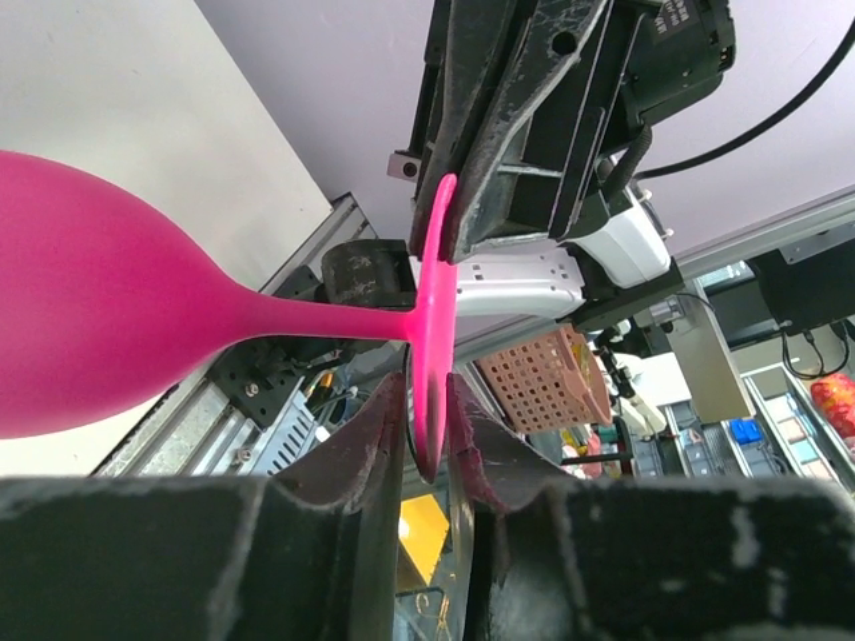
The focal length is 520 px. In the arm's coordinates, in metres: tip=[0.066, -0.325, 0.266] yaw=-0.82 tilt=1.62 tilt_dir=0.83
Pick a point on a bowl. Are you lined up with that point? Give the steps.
Bowl: at (94, 321)
Spot straight below the gripper: left of the picture
Error right in the picture ~ -0.071 m, ignoring height (the point only appears right of the landing spot because of the viewpoint)
Error up in the picture ~ -0.013 m
Picture right, in the arm's axes = (cos(yaw), sin(yaw)) = (cos(-0.82), sin(-0.82)) = (0.682, -0.731)
Picture up, in the arm's axes = (-sin(yaw), cos(yaw)) = (0.731, 0.682)
Move = error right * picture right + error up * picture up = -0.071 * (0.682, -0.731) + (-0.013) * (0.731, 0.682) = (-0.058, 0.043) m
Target = tip + move = (0.066, -0.325) + (-0.058, 0.043) = (0.008, -0.282) m
Distance to move = sqrt((-0.058)**2 + 0.043**2) = 0.072 m
Lined up (within 0.02 m)? 0.072 >= 0.02, so no
